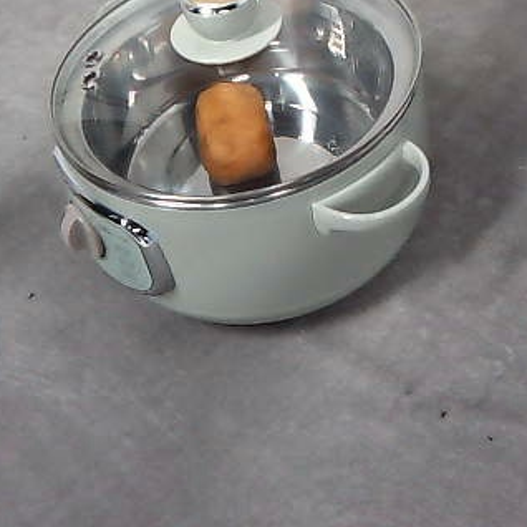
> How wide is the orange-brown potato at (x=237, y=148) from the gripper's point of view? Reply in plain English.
The orange-brown potato at (x=237, y=148) measures 1.9 inches across.
